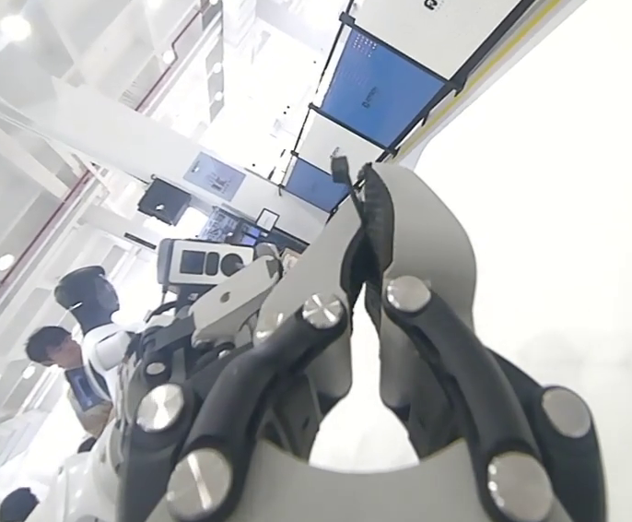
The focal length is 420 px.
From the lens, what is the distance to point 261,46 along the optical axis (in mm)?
5541

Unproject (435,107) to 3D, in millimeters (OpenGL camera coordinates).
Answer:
(978, 1261, -3104)

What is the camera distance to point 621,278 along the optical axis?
0.659 ft

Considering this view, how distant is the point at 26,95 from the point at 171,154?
1135 millimetres

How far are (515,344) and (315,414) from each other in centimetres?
22.6

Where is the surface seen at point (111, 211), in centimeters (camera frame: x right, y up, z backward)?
(-229.5, 64.2, -529.1)

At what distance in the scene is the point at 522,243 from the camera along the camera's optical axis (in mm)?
307

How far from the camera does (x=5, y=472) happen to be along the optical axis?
555.5 cm

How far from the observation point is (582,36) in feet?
1.11

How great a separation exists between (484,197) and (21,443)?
21.536ft

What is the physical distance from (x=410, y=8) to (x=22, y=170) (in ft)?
13.93

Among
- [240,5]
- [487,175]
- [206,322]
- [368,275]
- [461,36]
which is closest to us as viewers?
[368,275]

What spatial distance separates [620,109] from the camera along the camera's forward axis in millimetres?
243

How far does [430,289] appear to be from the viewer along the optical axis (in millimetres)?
88

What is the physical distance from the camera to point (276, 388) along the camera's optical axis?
3.25 inches

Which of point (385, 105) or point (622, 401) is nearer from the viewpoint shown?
point (622, 401)

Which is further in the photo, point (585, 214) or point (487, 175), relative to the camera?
point (487, 175)
